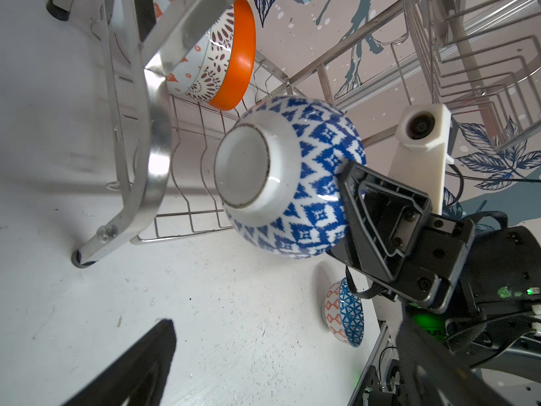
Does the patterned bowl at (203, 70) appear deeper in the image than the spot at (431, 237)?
Yes
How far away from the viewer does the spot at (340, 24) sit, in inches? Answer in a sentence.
The spot at (340, 24) lies at roughly 21.2 in from the camera.
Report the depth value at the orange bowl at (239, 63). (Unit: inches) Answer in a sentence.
The orange bowl at (239, 63) appears at a camera distance of 8.8 in.
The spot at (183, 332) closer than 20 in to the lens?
Yes
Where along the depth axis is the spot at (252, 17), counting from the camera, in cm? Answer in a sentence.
Seen from the camera, the spot at (252, 17) lies at a depth of 22.1 cm.
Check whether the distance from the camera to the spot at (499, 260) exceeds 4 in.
Yes
